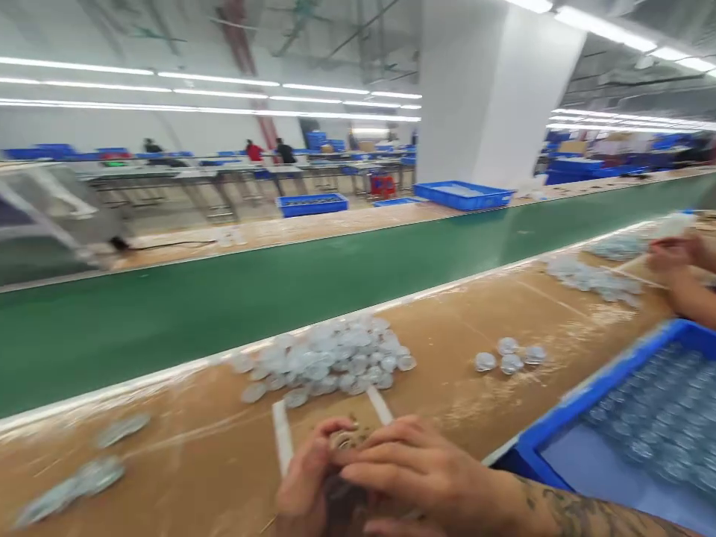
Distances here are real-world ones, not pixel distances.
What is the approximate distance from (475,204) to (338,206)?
49.75 inches

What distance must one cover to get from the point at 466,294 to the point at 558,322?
0.799ft

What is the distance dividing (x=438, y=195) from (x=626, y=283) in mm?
1187

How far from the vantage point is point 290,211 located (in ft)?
7.718

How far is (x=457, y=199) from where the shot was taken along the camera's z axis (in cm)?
137.1

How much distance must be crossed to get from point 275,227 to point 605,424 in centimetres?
153.6

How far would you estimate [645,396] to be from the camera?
0.364 m

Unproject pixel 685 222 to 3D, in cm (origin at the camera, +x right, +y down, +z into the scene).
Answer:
(140.3, -26.5, 77.0)

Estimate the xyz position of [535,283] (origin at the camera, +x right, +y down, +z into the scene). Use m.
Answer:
(0.540, 0.061, 0.627)

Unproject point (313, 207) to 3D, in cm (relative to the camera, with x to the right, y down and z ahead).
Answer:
(-39.9, -77.0, 232.6)

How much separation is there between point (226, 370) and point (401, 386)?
0.346 meters

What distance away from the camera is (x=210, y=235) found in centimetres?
119.3

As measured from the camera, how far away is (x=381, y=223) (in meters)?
1.220

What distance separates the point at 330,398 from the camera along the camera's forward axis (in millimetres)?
422

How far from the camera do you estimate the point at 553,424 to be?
0.315 meters

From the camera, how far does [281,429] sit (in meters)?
0.395

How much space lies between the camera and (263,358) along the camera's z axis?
508mm

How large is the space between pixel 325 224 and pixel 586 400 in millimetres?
1282
